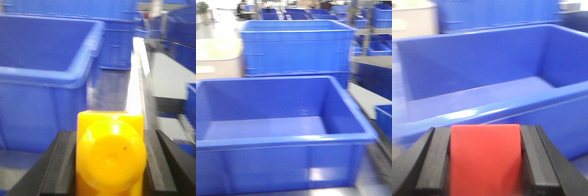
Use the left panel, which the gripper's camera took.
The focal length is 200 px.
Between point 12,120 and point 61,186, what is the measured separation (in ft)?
0.938

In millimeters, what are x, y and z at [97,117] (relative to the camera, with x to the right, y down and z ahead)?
(0, 9, 95)

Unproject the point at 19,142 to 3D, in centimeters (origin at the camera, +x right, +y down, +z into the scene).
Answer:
(-13.1, 7.5, 35.3)

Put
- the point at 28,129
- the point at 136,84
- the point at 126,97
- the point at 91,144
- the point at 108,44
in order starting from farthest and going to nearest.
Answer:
the point at 108,44 → the point at 136,84 → the point at 126,97 → the point at 28,129 → the point at 91,144

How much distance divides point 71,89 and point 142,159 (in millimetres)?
222

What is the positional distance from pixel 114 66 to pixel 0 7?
40.6cm

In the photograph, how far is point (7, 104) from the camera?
316mm

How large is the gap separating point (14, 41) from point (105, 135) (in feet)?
2.003

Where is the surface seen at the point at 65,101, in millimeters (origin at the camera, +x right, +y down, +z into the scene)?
(-48, 5, 301)

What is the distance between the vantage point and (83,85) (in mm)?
334

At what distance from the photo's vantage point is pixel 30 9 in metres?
0.615

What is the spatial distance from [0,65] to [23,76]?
43.4 cm

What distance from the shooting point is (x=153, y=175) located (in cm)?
8.1

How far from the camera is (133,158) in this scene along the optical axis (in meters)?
0.078

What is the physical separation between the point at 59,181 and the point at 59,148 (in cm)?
2.2

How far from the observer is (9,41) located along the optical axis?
1.999 feet

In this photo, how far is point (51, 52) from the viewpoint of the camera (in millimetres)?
607

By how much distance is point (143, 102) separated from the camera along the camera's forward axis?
0.488 metres

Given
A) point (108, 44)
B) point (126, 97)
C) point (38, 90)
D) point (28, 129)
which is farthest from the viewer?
point (108, 44)

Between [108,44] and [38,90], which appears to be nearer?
[38,90]

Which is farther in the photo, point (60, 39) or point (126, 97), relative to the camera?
point (60, 39)

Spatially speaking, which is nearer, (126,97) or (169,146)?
(169,146)

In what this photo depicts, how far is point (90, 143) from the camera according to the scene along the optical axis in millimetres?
79
